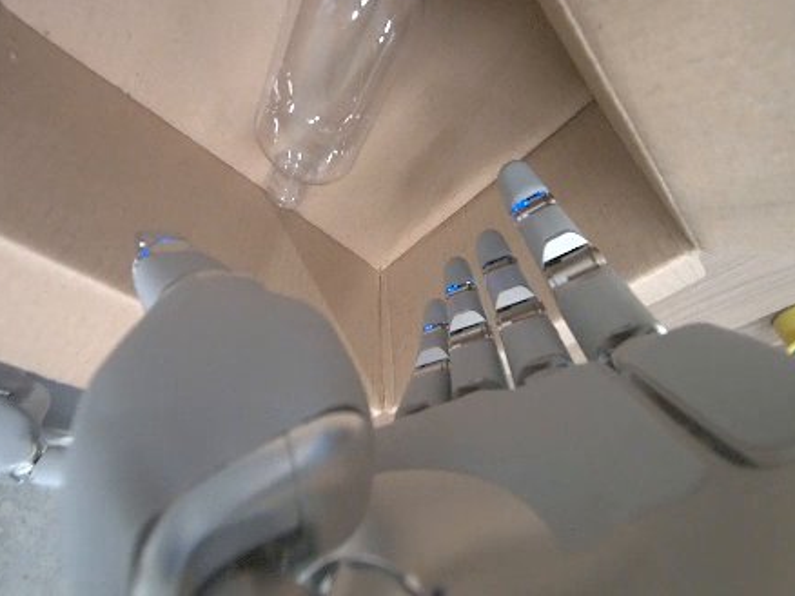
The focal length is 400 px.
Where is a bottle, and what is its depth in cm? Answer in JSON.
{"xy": [329, 53], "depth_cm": 23.3}
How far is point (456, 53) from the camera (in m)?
0.243
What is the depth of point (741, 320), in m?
0.441
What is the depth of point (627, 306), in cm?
8.7
